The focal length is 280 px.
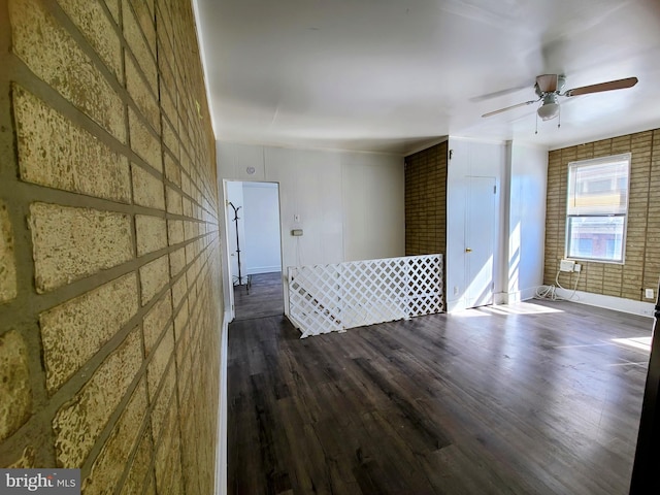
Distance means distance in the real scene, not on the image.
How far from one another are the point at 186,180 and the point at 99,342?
2.45 feet

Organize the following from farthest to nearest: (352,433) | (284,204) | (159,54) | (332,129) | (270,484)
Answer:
(284,204) → (332,129) → (352,433) → (270,484) → (159,54)

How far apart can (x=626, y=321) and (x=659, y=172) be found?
1978mm

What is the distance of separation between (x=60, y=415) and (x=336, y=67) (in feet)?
8.11

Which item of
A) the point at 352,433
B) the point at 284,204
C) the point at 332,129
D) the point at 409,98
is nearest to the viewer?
the point at 352,433

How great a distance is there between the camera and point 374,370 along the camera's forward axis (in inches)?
102

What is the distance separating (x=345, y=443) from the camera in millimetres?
1759

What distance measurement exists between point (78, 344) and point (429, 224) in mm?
4656

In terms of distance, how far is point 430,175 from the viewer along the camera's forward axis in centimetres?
441

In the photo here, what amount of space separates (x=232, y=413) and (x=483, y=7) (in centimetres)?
307

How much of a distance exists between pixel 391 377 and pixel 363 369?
10.9 inches

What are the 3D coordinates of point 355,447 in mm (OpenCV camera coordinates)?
(158, 1246, 1733)

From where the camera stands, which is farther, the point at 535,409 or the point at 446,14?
the point at 535,409

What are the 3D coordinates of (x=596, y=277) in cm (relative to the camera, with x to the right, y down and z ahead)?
(412, 47, 429)

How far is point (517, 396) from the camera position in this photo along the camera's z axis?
2.19 meters

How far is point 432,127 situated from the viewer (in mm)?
3596

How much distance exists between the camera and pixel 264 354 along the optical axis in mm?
2996

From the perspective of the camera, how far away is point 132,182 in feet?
1.32

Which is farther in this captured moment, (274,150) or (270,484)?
(274,150)

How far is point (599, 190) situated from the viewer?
420cm

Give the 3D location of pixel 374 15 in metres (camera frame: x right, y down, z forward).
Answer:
(0.26, -1.35, 1.61)

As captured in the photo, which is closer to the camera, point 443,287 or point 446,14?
point 446,14

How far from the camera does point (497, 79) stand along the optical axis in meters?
2.36
